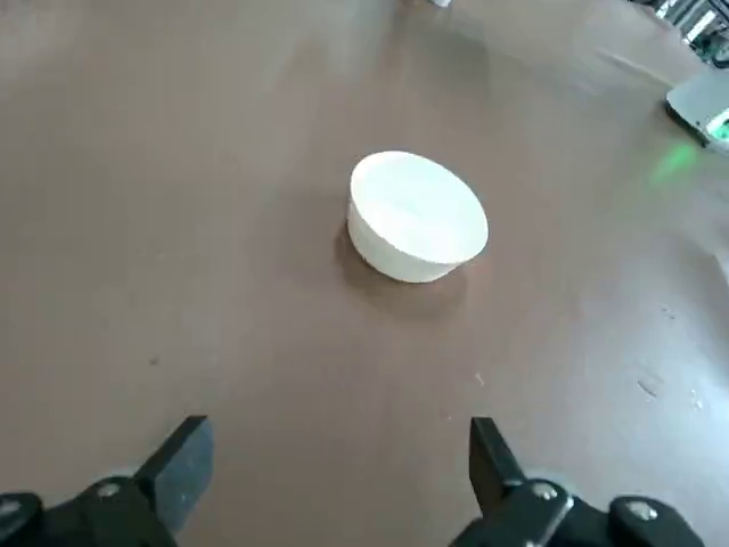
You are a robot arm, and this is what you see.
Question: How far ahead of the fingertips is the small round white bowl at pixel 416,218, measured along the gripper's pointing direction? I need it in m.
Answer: 0.254 m.

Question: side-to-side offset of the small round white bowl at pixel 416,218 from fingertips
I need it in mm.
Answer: 49 mm to the right to line up with the small round white bowl at pixel 416,218.

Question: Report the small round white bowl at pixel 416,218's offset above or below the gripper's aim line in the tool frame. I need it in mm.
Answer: The up/down offset of the small round white bowl at pixel 416,218 from the tool axis, in the gripper's own frame, is 75 mm up.

